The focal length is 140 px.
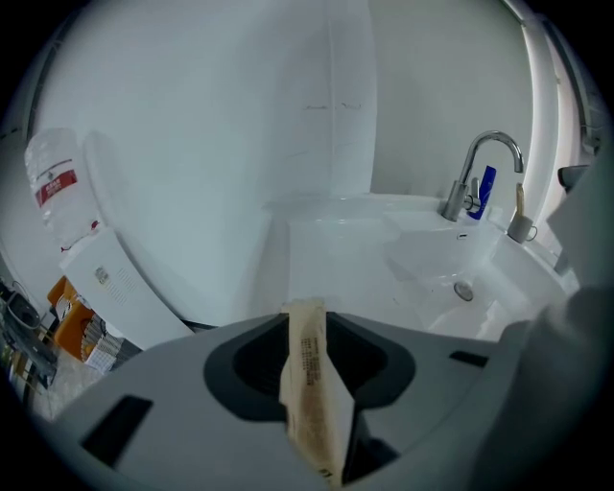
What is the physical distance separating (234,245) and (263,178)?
0.741ft

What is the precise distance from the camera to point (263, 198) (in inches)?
13.56

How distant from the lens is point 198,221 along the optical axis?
0.370m

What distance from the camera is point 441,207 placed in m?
0.328

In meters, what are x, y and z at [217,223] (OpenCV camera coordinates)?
(-0.265, -0.063, 0.379)

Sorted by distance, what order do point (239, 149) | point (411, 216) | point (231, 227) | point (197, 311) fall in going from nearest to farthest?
point (239, 149) < point (411, 216) < point (231, 227) < point (197, 311)

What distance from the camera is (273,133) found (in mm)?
262

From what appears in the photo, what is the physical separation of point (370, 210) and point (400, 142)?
11.98 inches

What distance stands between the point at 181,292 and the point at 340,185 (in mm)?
845

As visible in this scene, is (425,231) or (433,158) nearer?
(425,231)

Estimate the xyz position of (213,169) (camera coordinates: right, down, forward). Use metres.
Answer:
(-0.233, -0.188, 0.295)

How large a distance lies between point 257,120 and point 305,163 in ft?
0.471

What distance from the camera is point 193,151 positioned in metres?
0.262

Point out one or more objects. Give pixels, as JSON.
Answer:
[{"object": "beige printed paper packet", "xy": [308, 384]}, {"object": "cup", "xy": [522, 228]}]

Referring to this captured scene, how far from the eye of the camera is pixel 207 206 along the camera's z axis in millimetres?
348

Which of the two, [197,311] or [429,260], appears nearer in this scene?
[429,260]

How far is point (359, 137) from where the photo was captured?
26.7 cm

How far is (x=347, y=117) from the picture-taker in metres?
0.243
